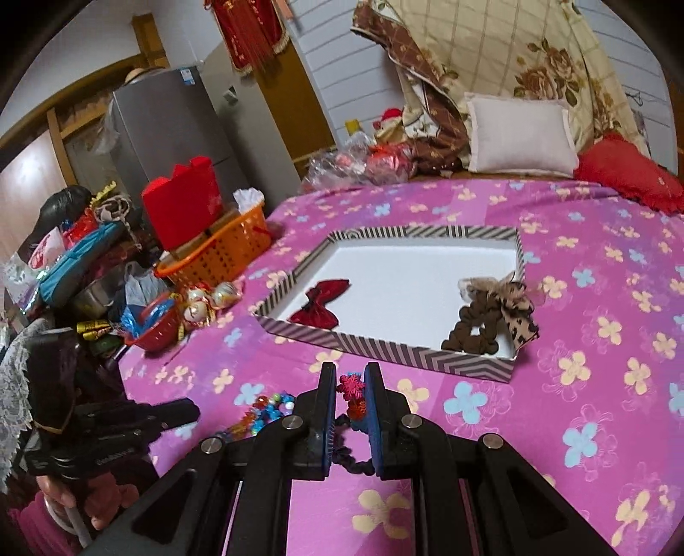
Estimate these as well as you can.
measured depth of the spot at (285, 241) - 658 millimeters
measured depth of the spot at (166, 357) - 432 millimeters
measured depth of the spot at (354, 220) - 603 millimeters
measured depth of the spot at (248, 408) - 277 millimeters
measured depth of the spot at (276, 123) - 1238 millimeters
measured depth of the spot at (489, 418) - 179 millimeters
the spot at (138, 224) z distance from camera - 944 millimeters
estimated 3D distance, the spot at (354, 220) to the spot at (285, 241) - 186 millimeters
